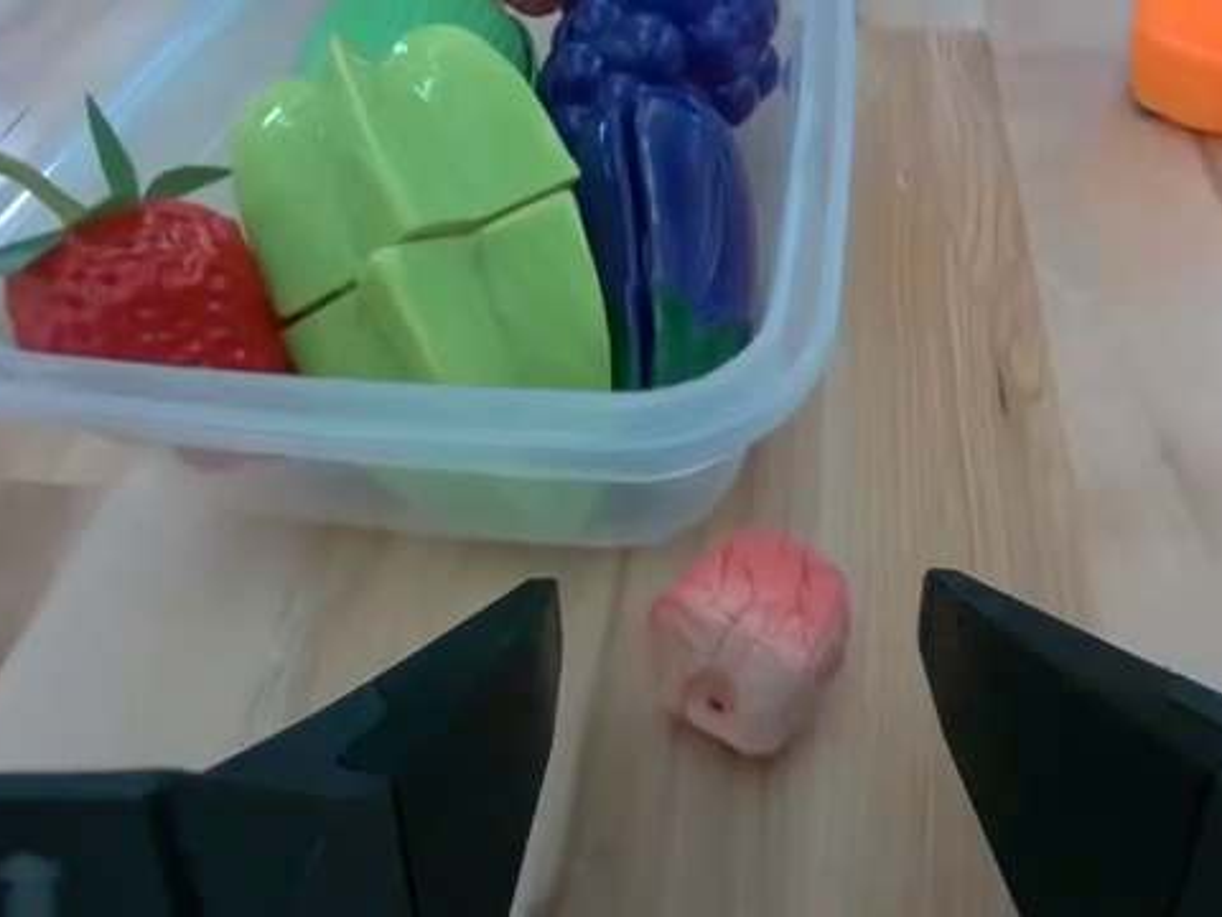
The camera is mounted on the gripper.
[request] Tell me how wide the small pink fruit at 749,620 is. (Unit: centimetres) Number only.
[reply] 2.4
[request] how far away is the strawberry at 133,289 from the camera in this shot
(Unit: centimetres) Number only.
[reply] 10.4
